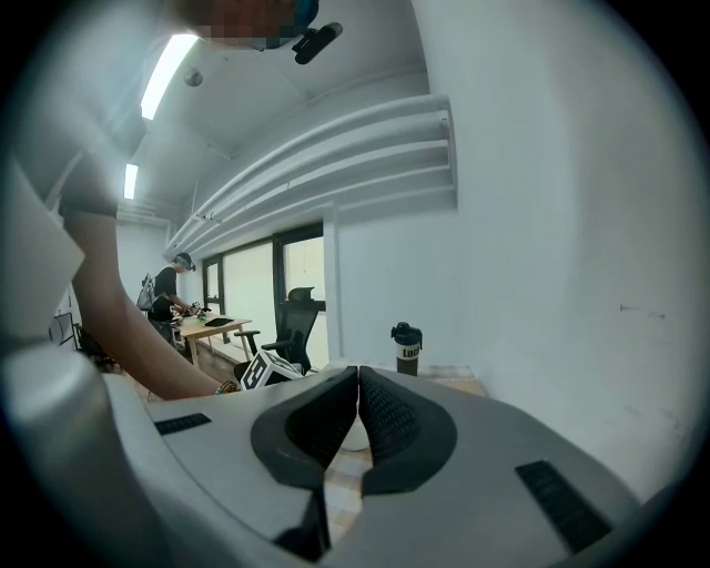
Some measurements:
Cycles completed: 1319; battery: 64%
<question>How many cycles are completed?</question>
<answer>1319 cycles</answer>
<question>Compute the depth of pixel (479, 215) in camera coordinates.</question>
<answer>Estimated at 59.6 cm.</answer>
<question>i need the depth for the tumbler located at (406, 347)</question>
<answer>Around 49.7 cm.</answer>
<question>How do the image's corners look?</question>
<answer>They are dark and blurred by the round fisheye view.</answer>
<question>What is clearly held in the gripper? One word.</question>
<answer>Nothing</answer>
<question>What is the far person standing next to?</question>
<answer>A wooden table</answer>
